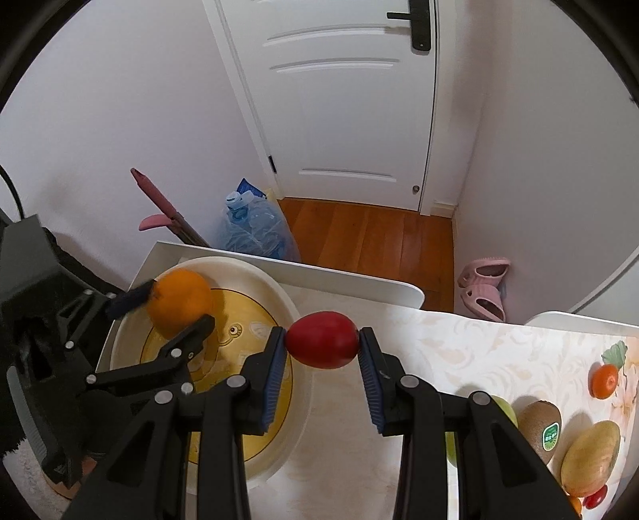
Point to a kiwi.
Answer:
[538,420]

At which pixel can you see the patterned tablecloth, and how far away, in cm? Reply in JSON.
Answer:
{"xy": [459, 351], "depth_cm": 16.0}

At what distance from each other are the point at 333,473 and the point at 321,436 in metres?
0.032

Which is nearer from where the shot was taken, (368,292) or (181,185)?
(368,292)

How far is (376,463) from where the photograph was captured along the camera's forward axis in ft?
0.429

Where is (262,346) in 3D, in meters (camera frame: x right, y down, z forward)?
(-0.046, 0.058, 0.185)

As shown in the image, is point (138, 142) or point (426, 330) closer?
point (426, 330)

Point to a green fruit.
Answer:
[507, 407]

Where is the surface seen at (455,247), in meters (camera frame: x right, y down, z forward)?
(0.636, -0.120, 1.017)

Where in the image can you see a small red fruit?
[597, 500]

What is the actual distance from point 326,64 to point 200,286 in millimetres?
916

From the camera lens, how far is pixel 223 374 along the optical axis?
17.7 centimetres

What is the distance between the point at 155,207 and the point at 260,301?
0.681m

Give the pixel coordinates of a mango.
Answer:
[591, 456]

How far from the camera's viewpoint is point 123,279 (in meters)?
0.556

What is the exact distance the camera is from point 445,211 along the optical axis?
1.110m

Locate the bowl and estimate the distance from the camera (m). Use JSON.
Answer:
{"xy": [280, 296], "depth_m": 0.174}

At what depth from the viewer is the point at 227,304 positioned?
0.206m

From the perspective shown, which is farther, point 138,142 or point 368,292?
point 138,142

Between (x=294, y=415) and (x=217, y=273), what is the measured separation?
0.440 ft

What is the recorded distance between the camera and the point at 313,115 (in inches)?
34.38

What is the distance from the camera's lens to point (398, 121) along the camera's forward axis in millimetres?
792

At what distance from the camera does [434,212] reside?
1135 mm
